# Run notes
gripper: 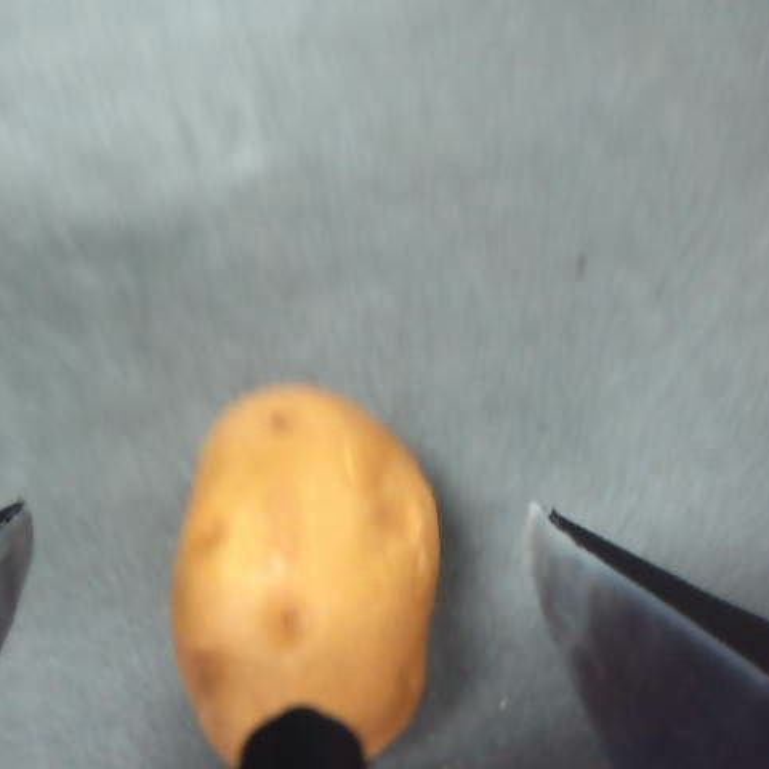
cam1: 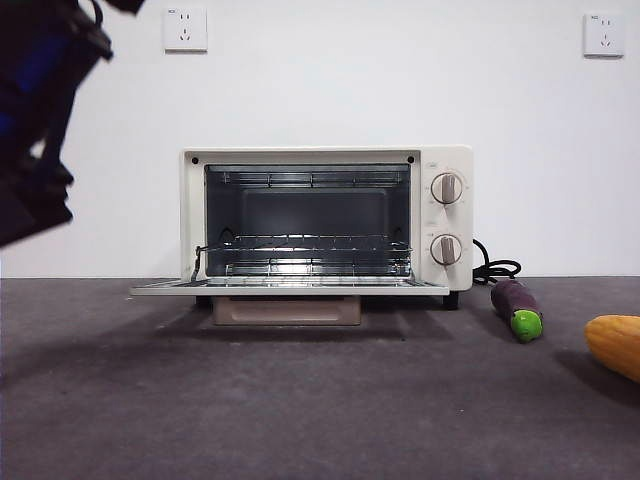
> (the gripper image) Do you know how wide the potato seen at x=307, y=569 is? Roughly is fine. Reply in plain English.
Something like 6 cm.
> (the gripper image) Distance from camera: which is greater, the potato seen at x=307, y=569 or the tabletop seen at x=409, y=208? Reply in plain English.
The tabletop sits farther back.
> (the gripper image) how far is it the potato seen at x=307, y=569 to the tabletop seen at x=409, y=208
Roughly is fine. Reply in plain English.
Somewhere around 15 cm.
